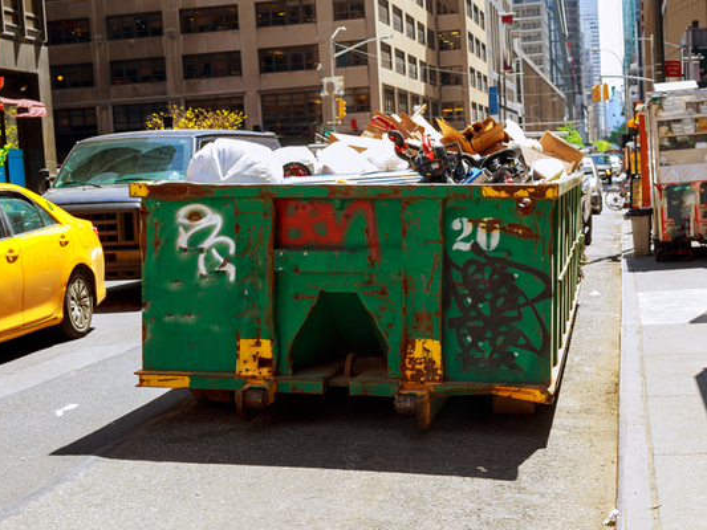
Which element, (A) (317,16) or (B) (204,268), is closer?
(B) (204,268)

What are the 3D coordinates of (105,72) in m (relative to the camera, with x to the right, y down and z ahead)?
(-19.44, -15.13, 71.89)

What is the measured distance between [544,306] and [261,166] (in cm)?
216

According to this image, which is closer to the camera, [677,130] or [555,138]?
[555,138]

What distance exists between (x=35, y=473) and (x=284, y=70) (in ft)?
216

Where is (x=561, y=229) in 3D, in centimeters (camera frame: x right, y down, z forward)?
(159, -27, 706)

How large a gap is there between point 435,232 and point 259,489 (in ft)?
6.34

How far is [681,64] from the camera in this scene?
158 ft

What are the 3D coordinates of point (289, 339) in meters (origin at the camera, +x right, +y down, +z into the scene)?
(-0.42, 0.50, 6.09)

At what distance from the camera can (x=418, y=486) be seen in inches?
199

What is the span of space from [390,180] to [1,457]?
3.23m

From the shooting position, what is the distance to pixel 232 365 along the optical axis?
6208mm

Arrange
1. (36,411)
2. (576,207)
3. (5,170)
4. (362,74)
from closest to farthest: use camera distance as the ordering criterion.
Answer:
(36,411) < (576,207) < (5,170) < (362,74)

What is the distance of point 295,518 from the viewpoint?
15.0 ft

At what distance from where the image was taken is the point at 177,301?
6.25 meters

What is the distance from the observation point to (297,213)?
6.05m

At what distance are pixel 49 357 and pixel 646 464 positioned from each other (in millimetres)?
6183

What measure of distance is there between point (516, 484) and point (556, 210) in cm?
199

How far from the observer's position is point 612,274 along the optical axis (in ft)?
48.7

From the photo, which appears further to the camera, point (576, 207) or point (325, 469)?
point (576, 207)

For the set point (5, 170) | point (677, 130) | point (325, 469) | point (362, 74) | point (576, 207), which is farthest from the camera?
point (362, 74)

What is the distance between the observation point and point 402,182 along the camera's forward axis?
21.7 feet

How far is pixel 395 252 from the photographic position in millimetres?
5893
